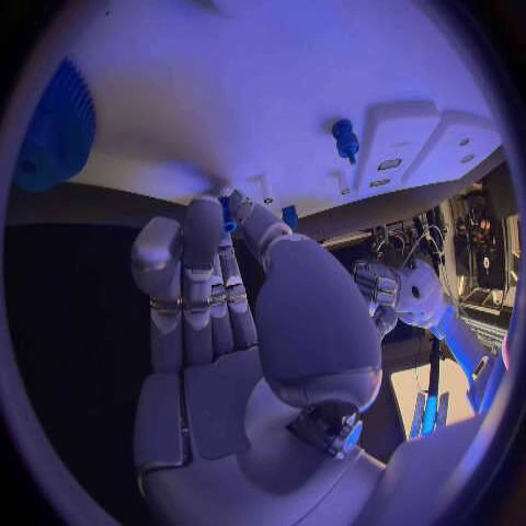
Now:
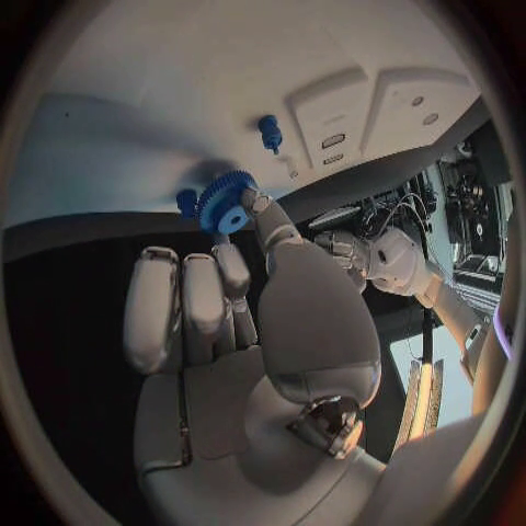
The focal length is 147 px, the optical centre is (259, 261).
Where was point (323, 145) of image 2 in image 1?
[380, 167]
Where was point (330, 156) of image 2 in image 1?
[378, 179]
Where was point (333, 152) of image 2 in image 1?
[383, 176]
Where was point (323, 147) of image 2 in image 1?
[379, 169]
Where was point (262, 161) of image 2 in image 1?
[316, 172]
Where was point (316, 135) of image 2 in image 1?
[379, 155]
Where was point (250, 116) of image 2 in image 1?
[332, 116]
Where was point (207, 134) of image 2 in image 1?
[283, 120]
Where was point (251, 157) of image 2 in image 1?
[311, 163]
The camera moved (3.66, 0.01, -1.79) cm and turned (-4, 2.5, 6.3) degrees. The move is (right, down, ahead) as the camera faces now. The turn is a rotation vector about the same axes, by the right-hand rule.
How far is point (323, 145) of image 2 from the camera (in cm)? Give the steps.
Same point in image 1: (380, 167)
Lens distortion: too large to triangulate
Depth by eye ≈ 11.2 cm
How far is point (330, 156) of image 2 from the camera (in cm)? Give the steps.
Same point in image 1: (378, 179)
Lens distortion: too large to triangulate
Depth by eye ≈ 13.3 cm
